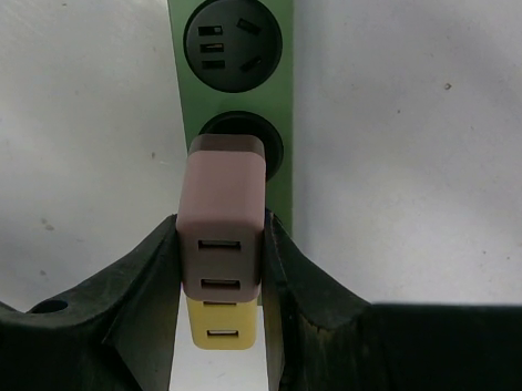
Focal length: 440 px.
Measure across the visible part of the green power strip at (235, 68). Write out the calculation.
Real span ≈ 4.4 cm
Opposite edges: (177, 68), (292, 68)
Span in pixels = 292 - 177 = 115 px
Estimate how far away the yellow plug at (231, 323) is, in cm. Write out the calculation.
Real span ≈ 2.5 cm
Opposite edges: (191, 323), (256, 323)
Span in pixels = 256 - 191 = 65 px
Depth = focal length * real span / span in pixels = 440 * 2.5 / 65 = 16.9 cm
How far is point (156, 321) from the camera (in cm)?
8.9
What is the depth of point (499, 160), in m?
0.206
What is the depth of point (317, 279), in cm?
8.9
